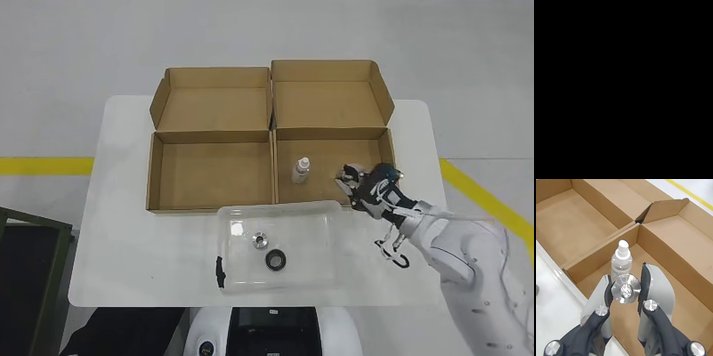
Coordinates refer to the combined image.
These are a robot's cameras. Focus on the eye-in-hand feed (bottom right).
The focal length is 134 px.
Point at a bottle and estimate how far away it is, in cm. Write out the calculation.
Position in the image: (621, 259)
Edge pixels: (611, 260), (632, 260)
Span in pixels = 632 - 611 = 21 px
True span: about 3.8 cm
Depth = focal length * true span / span in pixels = 134 * 3.8 / 21 = 24.2 cm
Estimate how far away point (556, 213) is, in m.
0.411
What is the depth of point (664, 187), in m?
1.601
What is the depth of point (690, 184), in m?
1.705
